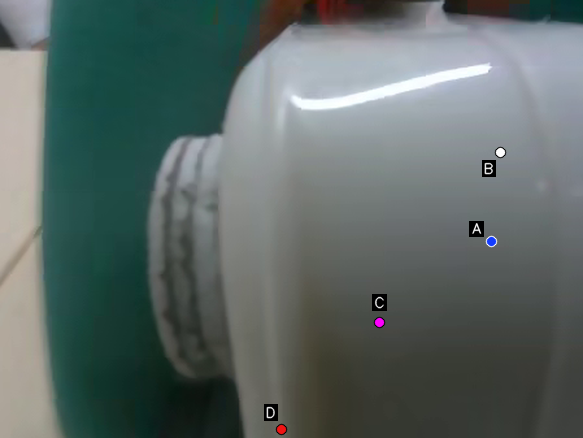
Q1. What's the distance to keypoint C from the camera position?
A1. 4.9 cm.

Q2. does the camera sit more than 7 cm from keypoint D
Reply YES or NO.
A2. NO.

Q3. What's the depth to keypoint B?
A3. 5.1 cm.

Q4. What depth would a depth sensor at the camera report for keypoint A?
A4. 4.9 cm.

